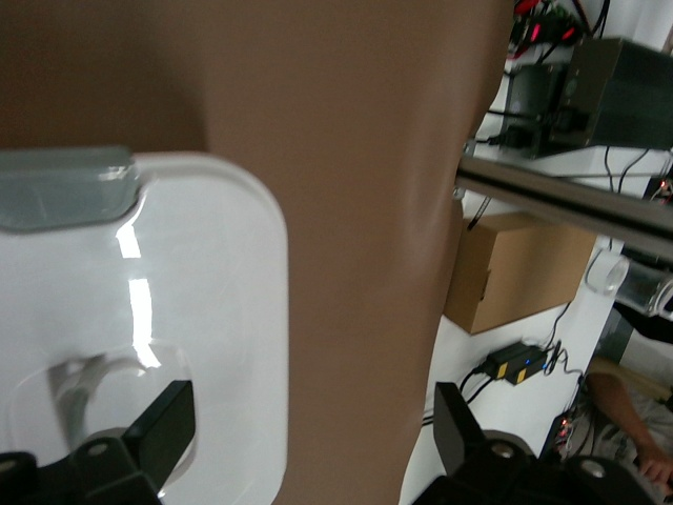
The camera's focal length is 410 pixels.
Relative to the camera, the point at (408, 480) is deeper than the point at (78, 481) by 69.3 centimeters.
The real-world distance between the point at (417, 286) and the point at (557, 364) is approximately 60.8 centimeters.
In the real scene, the point at (408, 480) and the point at (447, 196) are separated by 57.4 centimeters, point to point.
The actual distance between the point at (341, 51) and the point at (78, 481) is close to 38.9 centimeters.
Relative to the camera, the point at (439, 469) is deeper than the point at (341, 51) by 45.3 centimeters.
The point at (417, 286) is at a depth of 58.0 centimeters.
